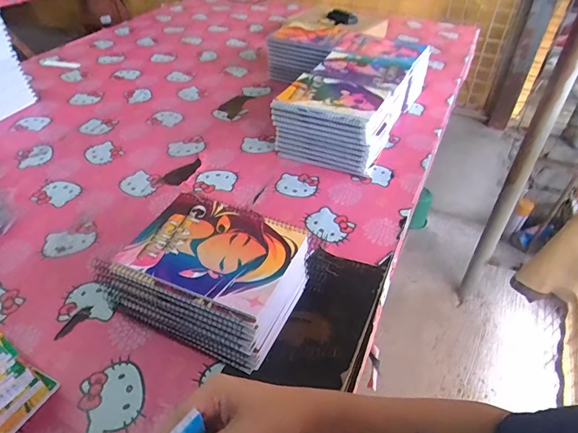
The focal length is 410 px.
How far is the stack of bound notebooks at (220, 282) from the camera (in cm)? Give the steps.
Opposite edges: (124, 246), (283, 326)
True size ≈ 23.5 cm
Size in pixels = √((283 - 124)² + (326 - 246)²) = 178 px
Distance = focal length × true size / size in pixels = 410 × 23.5 / 178 = 54.1 cm
